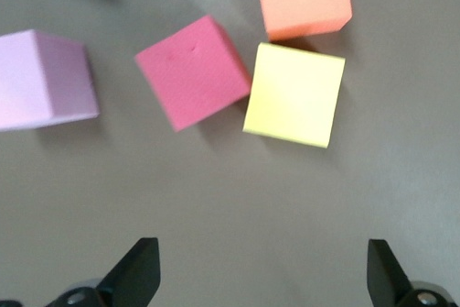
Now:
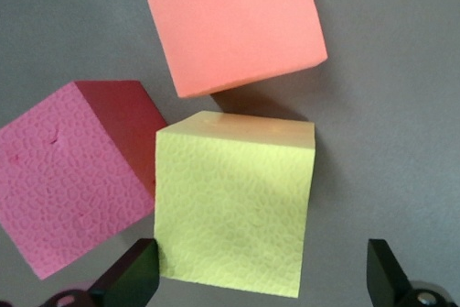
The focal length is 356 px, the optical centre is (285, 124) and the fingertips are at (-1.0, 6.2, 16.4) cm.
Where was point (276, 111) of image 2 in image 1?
[320, 52]
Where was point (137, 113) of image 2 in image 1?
[233, 45]
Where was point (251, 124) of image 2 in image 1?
[308, 51]
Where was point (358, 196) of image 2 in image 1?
[364, 115]
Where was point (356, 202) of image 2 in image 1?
[362, 118]
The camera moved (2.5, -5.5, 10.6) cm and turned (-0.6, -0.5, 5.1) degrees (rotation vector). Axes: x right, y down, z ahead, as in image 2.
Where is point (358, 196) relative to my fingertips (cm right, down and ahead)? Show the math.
In image 1: (364, 115)
Lens distortion: small
Corrected for the turn = (364, 115) rotated by (0.6, 0.5, -5.1) degrees = (366, 104)
Disparity in y = 104 − 196 = -92 px
Pixels from centre = 104 − 124 = -20 px
Depth = (focal length × move down − pixels from centre × move ahead) ÷ disparity = (356 × (-5.5) − (-20) × 10.6) ÷ (-92) = (-1958 − (-212)) ÷ (-92) = -1746 ÷ (-92) = 19.0 cm
Right of the camera = (x − centre x) × depth ÷ focal length = (358 − 285) × 19.0 ÷ 356 = 3.9 cm
Down from the camera = (y − centre y) × depth ÷ focal length = (196 − 124) × 19.0 ÷ 356 = 3.8 cm
From the fingertips = (right, down, depth) − fingertips = (3.9, 3.8, 19.0) − (-1.0, 6.2, 16.4) = (4.9, -2.4, 2.6) cm
Is that point where the fingertips would close? no
